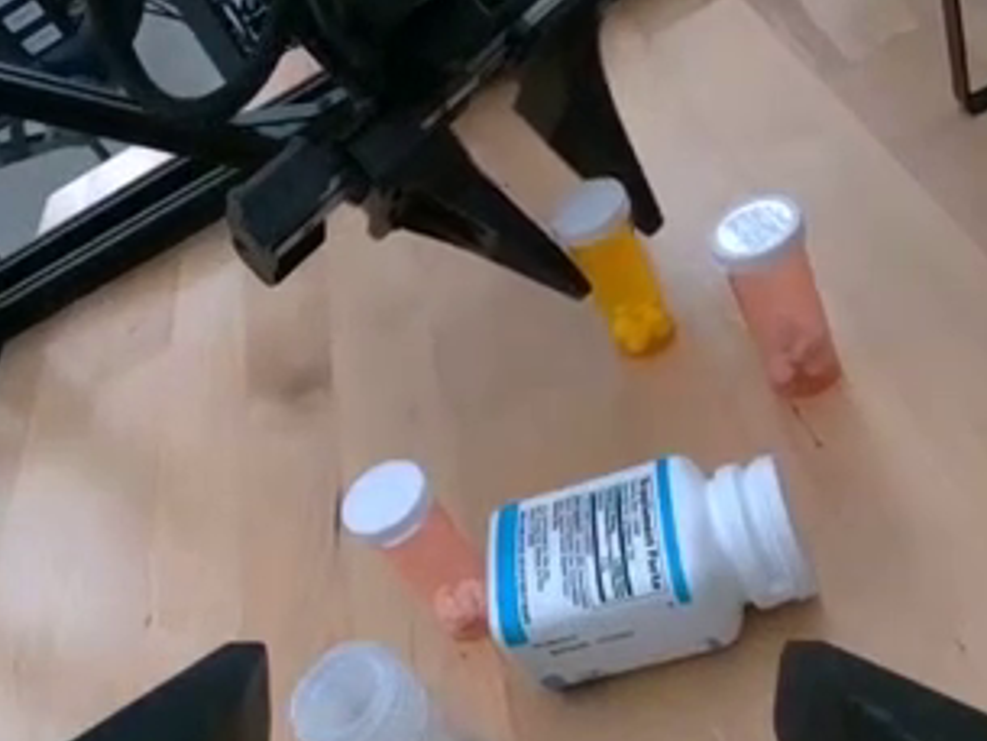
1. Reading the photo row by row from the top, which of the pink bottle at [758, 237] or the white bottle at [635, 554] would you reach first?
The pink bottle
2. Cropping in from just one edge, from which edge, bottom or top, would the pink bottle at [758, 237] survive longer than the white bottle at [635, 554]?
Bottom
